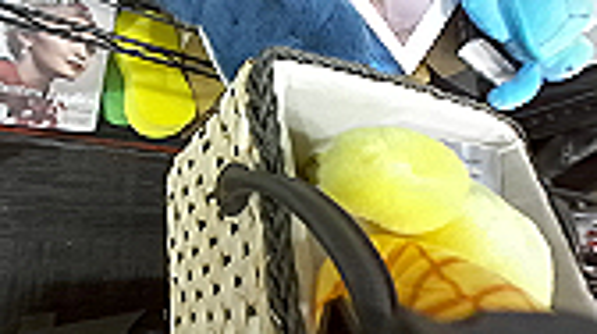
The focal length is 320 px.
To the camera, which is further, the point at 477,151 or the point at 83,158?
the point at 83,158

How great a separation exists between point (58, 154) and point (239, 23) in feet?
2.24

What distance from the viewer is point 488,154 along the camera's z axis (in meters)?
0.36

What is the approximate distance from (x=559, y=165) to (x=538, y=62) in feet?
2.00

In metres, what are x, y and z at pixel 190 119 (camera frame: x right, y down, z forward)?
(-0.198, -0.108, 0.606)

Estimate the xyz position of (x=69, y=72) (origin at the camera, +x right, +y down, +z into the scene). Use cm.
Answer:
(-37.0, -17.0, 52.0)

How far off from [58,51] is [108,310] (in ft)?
1.89

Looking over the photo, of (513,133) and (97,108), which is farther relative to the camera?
(97,108)

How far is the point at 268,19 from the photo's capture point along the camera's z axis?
0.966 feet

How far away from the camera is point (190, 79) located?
0.60m

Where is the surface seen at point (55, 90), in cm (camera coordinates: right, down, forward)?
(-39.4, -14.1, 52.2)

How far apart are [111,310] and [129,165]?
36.0 cm

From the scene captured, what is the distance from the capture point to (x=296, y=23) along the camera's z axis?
29.5 cm

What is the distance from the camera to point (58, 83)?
51.9cm

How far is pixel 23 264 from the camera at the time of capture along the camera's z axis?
2.212 feet

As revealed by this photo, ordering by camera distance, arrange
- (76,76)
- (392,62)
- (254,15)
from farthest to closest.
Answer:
(76,76) > (392,62) > (254,15)

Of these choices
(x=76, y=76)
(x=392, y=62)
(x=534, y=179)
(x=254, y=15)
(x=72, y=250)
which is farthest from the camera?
(x=72, y=250)

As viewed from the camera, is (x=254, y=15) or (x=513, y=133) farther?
(x=513, y=133)

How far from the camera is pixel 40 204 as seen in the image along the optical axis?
71.2cm

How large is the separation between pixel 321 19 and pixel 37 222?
761mm

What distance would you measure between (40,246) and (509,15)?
0.94 m

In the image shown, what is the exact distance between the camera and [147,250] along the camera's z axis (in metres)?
0.82

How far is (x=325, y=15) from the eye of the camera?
30.1 cm
